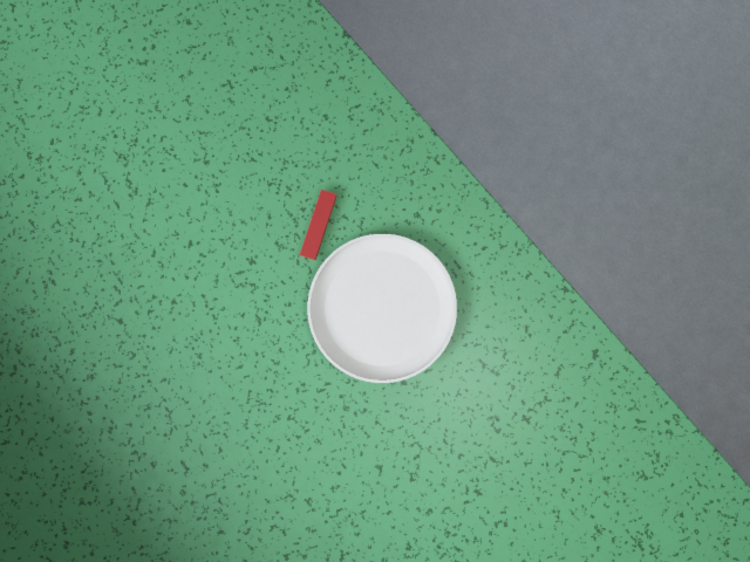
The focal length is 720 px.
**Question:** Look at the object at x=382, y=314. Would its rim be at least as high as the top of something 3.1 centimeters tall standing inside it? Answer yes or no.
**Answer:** No.

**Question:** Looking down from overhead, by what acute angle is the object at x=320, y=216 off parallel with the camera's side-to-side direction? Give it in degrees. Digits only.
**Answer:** 72

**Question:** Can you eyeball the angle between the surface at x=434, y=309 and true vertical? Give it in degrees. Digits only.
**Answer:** 89

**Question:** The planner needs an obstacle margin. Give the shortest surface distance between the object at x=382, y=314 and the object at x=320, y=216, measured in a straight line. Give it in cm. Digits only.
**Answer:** 1.3

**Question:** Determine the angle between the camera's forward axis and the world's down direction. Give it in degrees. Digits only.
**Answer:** 5

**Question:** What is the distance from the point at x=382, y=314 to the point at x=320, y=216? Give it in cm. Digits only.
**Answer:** 15.5

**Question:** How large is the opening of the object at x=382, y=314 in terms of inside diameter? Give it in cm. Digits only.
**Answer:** 18.8

